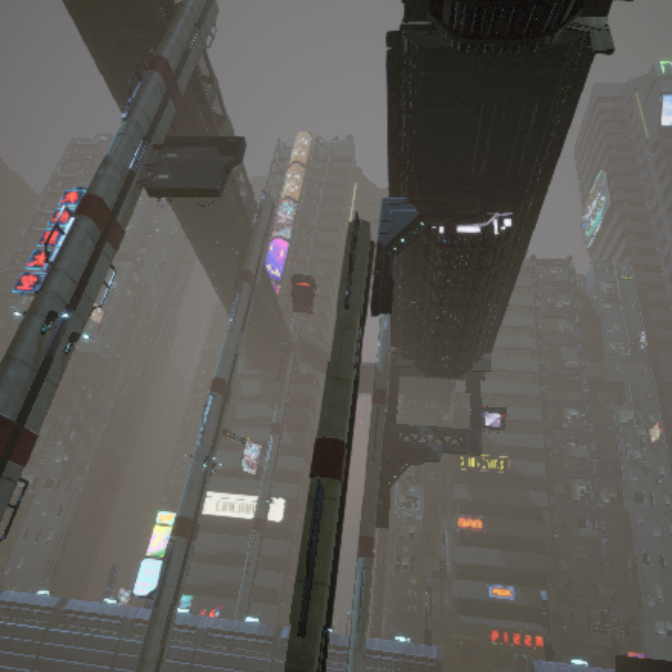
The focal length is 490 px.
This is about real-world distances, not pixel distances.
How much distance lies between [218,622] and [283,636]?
532 cm

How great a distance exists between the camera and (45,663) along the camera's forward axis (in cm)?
3572

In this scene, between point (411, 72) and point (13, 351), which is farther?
point (13, 351)

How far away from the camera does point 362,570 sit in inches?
992

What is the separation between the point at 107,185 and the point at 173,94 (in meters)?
7.66

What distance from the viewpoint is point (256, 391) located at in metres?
59.1

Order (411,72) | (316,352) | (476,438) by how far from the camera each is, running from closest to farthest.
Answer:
(411,72) → (476,438) → (316,352)

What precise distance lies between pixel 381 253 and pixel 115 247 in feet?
36.3

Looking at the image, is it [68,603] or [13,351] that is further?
[68,603]

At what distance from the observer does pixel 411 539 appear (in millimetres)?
47804

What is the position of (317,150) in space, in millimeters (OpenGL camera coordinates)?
(-2821, 29263, -80491)

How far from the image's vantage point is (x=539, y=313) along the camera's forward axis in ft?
197

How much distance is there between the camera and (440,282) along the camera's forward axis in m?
20.7

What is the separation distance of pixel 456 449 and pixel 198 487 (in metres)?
15.8

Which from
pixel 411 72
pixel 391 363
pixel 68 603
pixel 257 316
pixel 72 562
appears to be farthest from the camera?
pixel 72 562

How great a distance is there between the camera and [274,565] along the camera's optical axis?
163 feet

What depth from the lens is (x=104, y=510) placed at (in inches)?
2511

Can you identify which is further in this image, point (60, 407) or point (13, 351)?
point (60, 407)

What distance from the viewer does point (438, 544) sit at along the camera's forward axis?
4867 centimetres

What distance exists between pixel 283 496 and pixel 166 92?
130 feet

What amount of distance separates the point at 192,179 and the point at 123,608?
3455 centimetres

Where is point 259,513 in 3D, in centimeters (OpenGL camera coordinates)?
(-674, -1584, -4259)

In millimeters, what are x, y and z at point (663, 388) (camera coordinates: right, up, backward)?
(38920, -6320, -56892)
